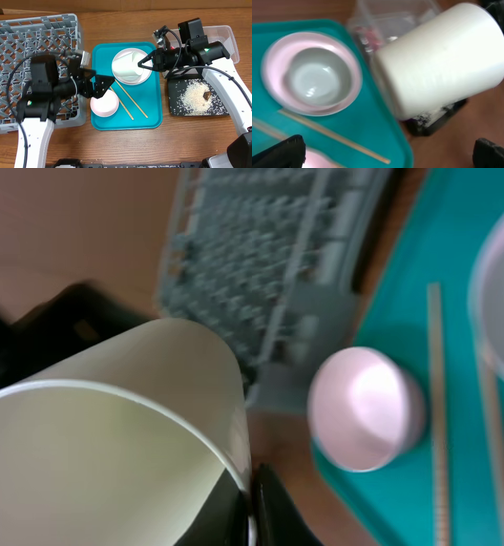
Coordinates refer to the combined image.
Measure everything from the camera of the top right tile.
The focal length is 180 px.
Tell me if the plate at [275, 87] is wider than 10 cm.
yes

